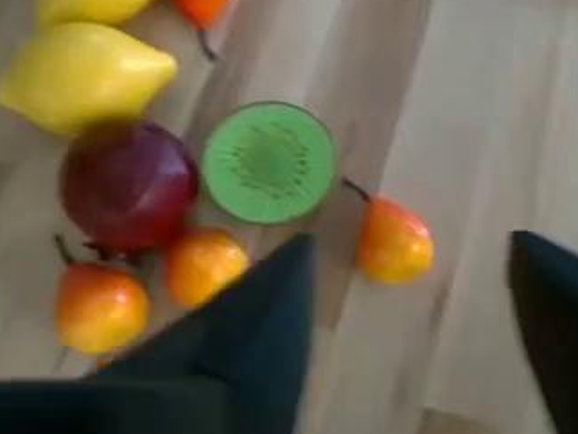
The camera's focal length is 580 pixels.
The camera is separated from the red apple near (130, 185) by 19.9 centimeters.
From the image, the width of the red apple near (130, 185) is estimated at 4.6 centimeters.
